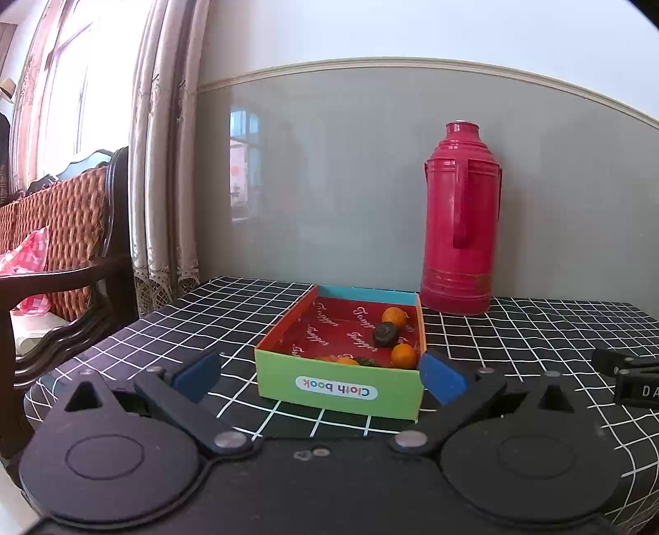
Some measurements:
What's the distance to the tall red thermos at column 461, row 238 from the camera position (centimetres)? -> The tall red thermos at column 461, row 238 lies at roughly 49.2 cm from the camera.
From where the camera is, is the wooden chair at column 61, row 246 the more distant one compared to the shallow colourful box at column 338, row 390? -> Yes.
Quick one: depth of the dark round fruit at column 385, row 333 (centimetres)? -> The dark round fruit at column 385, row 333 sits 41.8 cm from the camera.
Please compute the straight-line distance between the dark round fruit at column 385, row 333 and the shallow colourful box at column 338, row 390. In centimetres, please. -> The segment joining the dark round fruit at column 385, row 333 and the shallow colourful box at column 338, row 390 has a length of 16.0 cm.
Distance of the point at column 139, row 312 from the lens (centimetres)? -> The estimated depth of the point at column 139, row 312 from the camera is 72.3 cm.
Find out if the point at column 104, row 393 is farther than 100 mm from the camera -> No.
